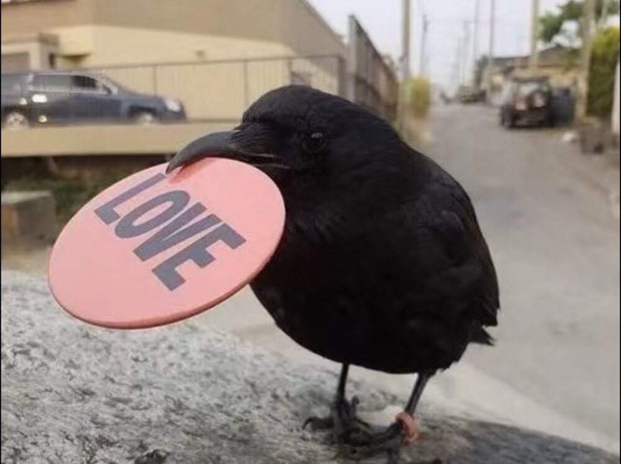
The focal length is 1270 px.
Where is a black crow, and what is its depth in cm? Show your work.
Position in the image: (362, 247)
Opposite edges: (282, 88), (414, 435)
Size in pixels = sqrt((414 - 282)^2 + (435 - 88)^2) = 371 px
True size: about 24.5 cm
Depth = focal length * true size / size in pixels = 1270 * 24.5 / 371 = 83.9 cm
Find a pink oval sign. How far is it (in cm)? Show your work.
Position in the image: (166, 244)
Opposite edges: (52, 290), (281, 197)
Size in pixels = sqrt((281 - 52)^2 + (290 - 197)^2) = 247 px
True size: about 13.5 cm
Depth = focal length * true size / size in pixels = 1270 * 13.5 / 247 = 69.4 cm
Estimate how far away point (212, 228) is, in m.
0.696
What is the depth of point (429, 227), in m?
0.863
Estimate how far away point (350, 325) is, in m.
0.845
